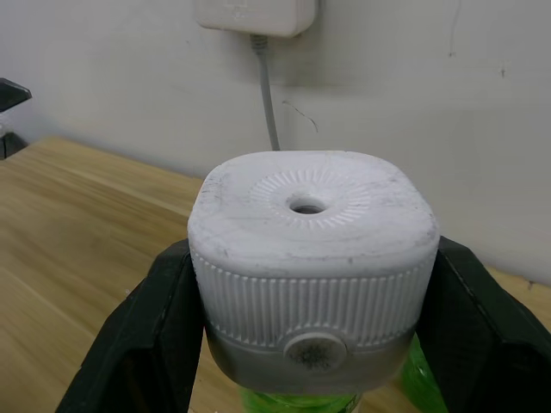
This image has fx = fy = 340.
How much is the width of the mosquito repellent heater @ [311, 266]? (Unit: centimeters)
The real width of the mosquito repellent heater @ [311, 266] is roughly 4.9 cm.
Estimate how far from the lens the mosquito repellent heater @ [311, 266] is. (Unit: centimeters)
The camera is separated from the mosquito repellent heater @ [311, 266] by 6.1 cm.
